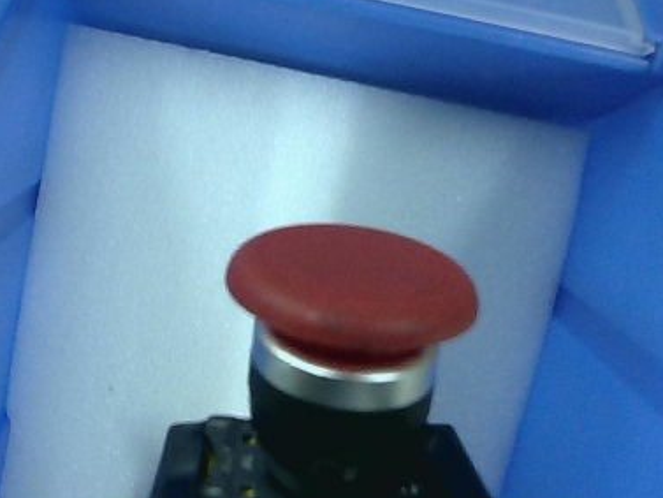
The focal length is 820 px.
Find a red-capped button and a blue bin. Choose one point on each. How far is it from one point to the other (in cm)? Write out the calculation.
Red-capped button: pixel (357, 298), depth ≈ 13.1 cm
Blue bin: pixel (662, 435), depth ≈ 20.7 cm
Difference across the image ≈ 9.9 cm
Depth difference = 20.7 − 13.1 = 7.6 cm
Total distance = √(difference across the image² + depth difference²) = √(9.9² + 7.6²) = 12.5 cm
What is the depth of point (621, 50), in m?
0.224
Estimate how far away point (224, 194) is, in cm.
27.0
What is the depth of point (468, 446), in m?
0.283
